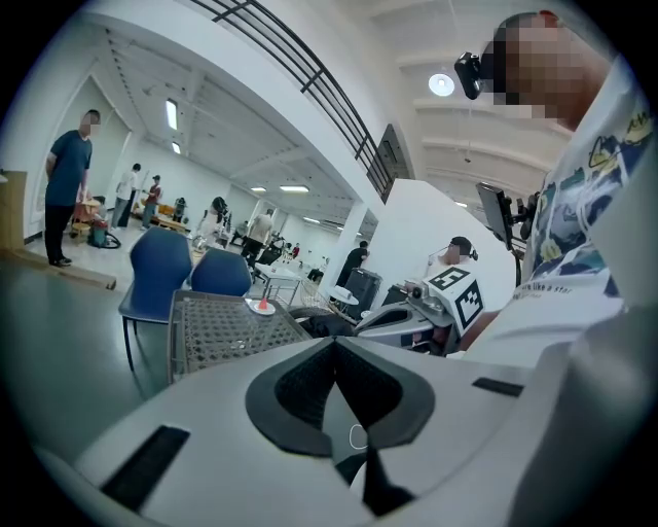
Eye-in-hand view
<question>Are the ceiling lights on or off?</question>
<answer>The ceiling lights are on.</answer>
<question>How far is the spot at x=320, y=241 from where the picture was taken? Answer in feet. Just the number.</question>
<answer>19.3</answer>
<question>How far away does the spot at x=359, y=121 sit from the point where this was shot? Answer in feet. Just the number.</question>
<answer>7.5</answer>
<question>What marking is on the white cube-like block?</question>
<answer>It has a black-and-white square marker pattern.</answer>
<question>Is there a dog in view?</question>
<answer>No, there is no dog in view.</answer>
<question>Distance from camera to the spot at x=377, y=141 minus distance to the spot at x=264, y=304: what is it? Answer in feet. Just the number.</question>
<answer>7.3</answer>
